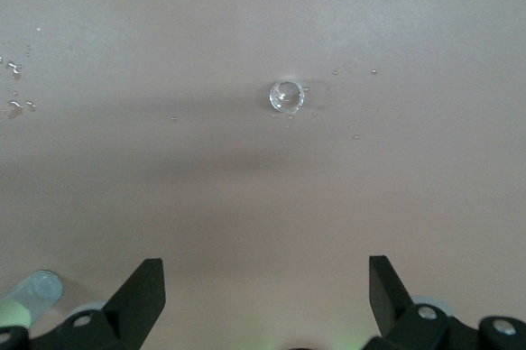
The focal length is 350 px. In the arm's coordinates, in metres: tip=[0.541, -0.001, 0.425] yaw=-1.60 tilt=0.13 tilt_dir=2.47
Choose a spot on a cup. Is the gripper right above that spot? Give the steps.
Cup: pixel (286, 96)
Spot straight below the gripper: (301, 113)
Gap right in the picture ≈ -0.025 m
Gap up in the picture ≈ 0.028 m
Picture right, in the arm's axes = (cos(yaw), sin(yaw)) = (cos(-1.60), sin(-1.60)) = (-0.029, -1.000)
Picture up, in the arm's axes = (-sin(yaw), cos(yaw)) = (1.000, -0.029)
Move = gap right * picture right + gap up * picture up = -0.025 * (-0.029, -1.000) + 0.028 * (1.000, -0.029) = (0.029, 0.024) m
Target = tip + move = (0.541, -0.001) + (0.029, 0.024) = (0.570, 0.023) m
Length of the move = sqrt(0.029^2 + 0.024^2) = 0.038 m
Lined up (within 0.02 m)? 0.038 >= 0.02, so no
